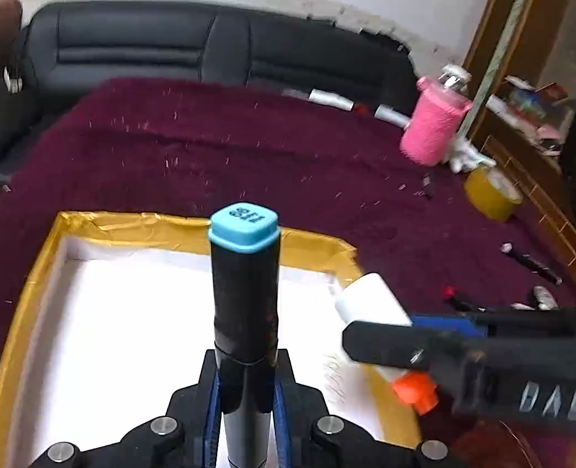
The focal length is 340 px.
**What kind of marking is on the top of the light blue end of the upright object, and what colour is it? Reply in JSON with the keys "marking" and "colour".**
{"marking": "printed characters", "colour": "black"}

**which of the light blue square cap @ (x=245, y=229) and the spot at (x=361, y=254) does the camera see from farther away
Tell me briefly.**
It would be the spot at (x=361, y=254).

**Could you estimate how far the spot at (x=47, y=162) is from the camera? In centimetres, please. No need to be exact. Tell me briefly.**
It's 29 cm away.

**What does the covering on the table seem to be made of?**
It seems to be made of a soft, plush fabric.

**How far off is the bottle @ (x=375, y=303) from whoever took this picture? In centimetres, please. No need to be exact. Tell me briefly.**
15 cm or so.

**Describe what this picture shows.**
A black marker-like object with a light blue end stands upright in front of a white board or tray with a yellow border, on a dark red cloth with assorted items to the right and a black padded seat behind.

**For the dark red plush tablecloth @ (x=226, y=149) and the spot at (x=300, y=290), whose distance to the camera is larger? Tell me briefly.**
Farther: the dark red plush tablecloth @ (x=226, y=149)

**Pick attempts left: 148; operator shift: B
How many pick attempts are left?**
148 pick attempts

